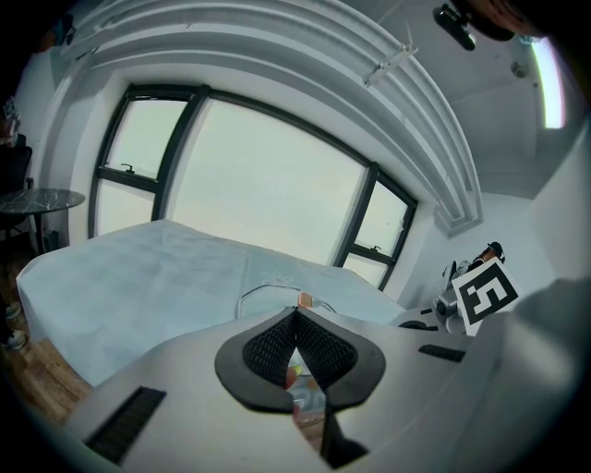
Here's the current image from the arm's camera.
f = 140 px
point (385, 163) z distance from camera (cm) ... 112.5
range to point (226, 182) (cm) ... 103.0
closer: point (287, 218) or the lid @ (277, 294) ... lid @ (277, 294)
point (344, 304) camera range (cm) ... 50.8
